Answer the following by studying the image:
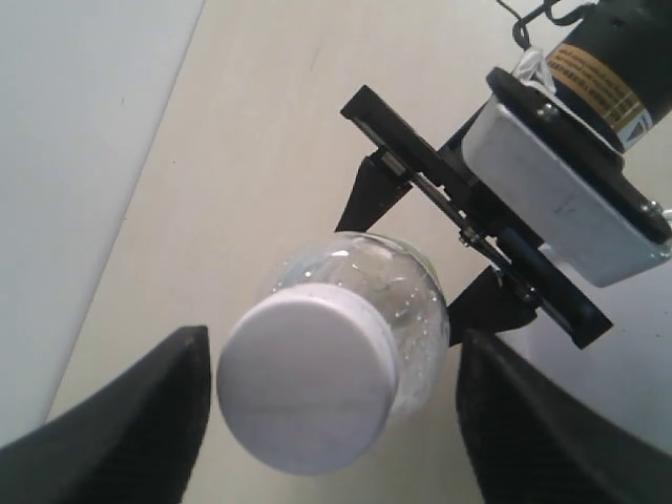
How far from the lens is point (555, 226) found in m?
0.166

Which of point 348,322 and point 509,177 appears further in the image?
point 509,177

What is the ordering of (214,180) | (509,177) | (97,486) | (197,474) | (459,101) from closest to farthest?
1. (97,486)
2. (509,177)
3. (197,474)
4. (459,101)
5. (214,180)

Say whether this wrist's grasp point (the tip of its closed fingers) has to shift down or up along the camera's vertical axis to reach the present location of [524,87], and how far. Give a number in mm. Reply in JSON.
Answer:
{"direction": "up", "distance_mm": 80}

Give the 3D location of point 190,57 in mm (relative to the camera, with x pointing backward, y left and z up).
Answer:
(-501, 138, 166)

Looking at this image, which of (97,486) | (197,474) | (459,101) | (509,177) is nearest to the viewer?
(97,486)

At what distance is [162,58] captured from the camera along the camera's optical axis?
47.4 cm

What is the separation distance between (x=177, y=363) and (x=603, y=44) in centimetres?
20.9

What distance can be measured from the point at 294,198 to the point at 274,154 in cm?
4.8

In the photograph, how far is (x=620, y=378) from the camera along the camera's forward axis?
0.284m

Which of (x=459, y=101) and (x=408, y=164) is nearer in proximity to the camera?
(x=408, y=164)

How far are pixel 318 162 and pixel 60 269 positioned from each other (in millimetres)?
212

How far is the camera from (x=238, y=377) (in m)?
0.104

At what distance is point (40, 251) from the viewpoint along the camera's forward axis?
37.7 cm

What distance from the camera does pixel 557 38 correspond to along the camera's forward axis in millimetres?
380

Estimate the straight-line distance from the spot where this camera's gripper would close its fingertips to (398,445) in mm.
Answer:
214

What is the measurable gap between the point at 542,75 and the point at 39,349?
37.8 cm

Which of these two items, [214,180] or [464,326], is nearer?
[464,326]

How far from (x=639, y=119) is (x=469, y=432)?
167mm

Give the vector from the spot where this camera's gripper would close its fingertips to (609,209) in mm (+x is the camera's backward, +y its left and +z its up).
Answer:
(-38, -82, 38)

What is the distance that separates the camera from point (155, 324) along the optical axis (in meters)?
0.394

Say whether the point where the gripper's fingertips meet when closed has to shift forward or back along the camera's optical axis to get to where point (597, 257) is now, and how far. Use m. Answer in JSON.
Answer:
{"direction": "forward", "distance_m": 0.044}

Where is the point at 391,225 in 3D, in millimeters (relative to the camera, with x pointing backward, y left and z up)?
(-364, -41, 3)

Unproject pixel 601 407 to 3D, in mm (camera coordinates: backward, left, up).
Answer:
(-282, -144, -97)

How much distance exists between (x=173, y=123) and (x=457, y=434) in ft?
1.151

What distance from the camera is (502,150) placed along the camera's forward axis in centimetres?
16.7

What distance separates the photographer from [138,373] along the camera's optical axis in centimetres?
9.2
